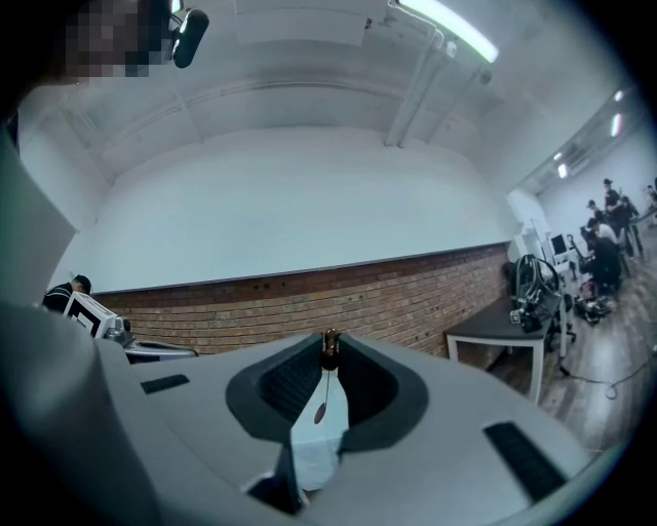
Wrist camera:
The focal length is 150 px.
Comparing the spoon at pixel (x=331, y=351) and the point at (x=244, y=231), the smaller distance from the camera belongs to the spoon at pixel (x=331, y=351).
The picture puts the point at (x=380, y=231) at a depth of one hundred ten centimetres.
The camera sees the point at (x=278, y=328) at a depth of ninety-five centimetres.
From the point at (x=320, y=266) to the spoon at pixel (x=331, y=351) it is eighty-seven centimetres.
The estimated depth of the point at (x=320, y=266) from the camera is ninety-seven centimetres.
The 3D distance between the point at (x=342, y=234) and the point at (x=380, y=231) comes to twenty-nine centimetres.
